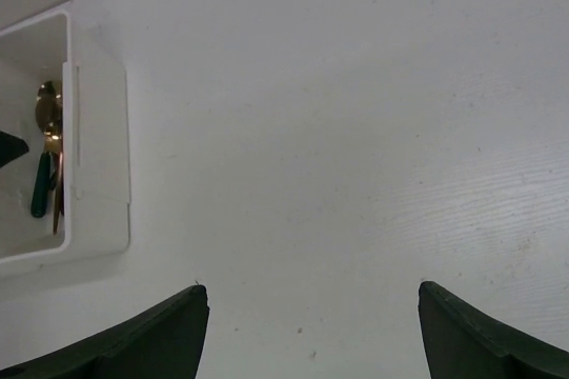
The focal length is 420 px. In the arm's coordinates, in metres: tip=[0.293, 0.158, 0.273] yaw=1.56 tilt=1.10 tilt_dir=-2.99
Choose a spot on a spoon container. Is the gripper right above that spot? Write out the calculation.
Spoon container: pixel (94, 141)
Going straight down, the gripper lands at: (408, 311)
Offset right in the image: about -0.316 m
Offset up in the image: about 0.186 m
Image right, in the arm's axes = (cos(yaw), sin(yaw)) = (cos(1.56), sin(1.56)) = (0.011, 1.000)
Image up, in the arm's axes = (-sin(yaw), cos(yaw)) = (-1.000, 0.011)
Move = offset right * image right + offset up * image up = -0.316 * (0.011, 1.000) + 0.186 * (-1.000, 0.011) = (-0.189, -0.314) m
Goal = tip + move = (0.293, 0.158) + (-0.189, -0.314) = (0.104, -0.156) m
Length of the move = sqrt((-0.189)^2 + (-0.314)^2) = 0.366 m
Lined up (within 0.02 m)? 0.366 >= 0.02, so no
